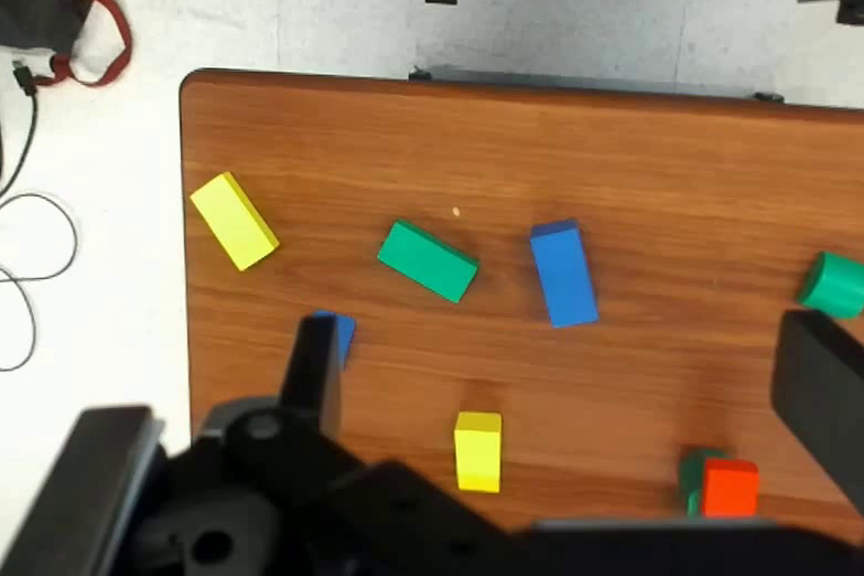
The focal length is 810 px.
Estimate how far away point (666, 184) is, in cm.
50.2
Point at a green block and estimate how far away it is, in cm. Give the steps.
Pixel: (417, 254)
Endpoints: (387, 237), (468, 284)
Span in the image = √((468 − 387)² + (284 − 237)²) = 94 px
Physical span ≈ 6.1 cm
Distance from the camera = focal length × physical span / span in the image = 810 × 6.1 / 94 = 52.6 cm
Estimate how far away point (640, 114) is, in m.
0.49
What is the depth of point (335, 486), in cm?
9.4
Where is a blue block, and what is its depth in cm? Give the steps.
Pixel: (559, 252)
Endpoints: (551, 223), (576, 324)
Span in the image = √((576 − 551)² + (324 − 223)²) = 104 px
Physical span ≈ 6.5 cm
Distance from the camera = focal length × physical span / span in the image = 810 × 6.5 / 104 = 50.6 cm
